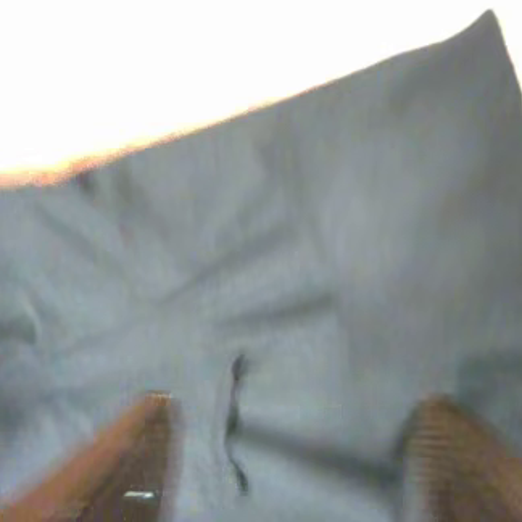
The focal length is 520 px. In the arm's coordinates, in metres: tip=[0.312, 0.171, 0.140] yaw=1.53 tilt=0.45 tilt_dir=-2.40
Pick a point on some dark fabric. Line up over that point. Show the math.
Dark fabric: pixel (316, 266)
Going straight down, the gripper lands at: (402, 274)
Error right in the image ≈ -0.039 m
Error up in the image ≈ 0.001 m
Image right, in the arm's axes = (cos(yaw), sin(yaw)) = (cos(1.53), sin(1.53)) = (0.041, 0.999)
Image up, in the arm's axes = (-sin(yaw), cos(yaw)) = (-0.999, 0.041)
Move = error right × image right + error up × image up = -0.039 × (0.041, 0.999) + 0.001 × (-0.999, 0.041) = (-0.003, -0.039) m
Goal = tip + move = (0.312, 0.171) + (-0.003, -0.039) = (0.309, 0.132) m
Distance to move = √((-0.003)² + (-0.039)²) = 0.039 m
Lined up already (within 0.02 m)? 0.039 ≥ 0.02, so no
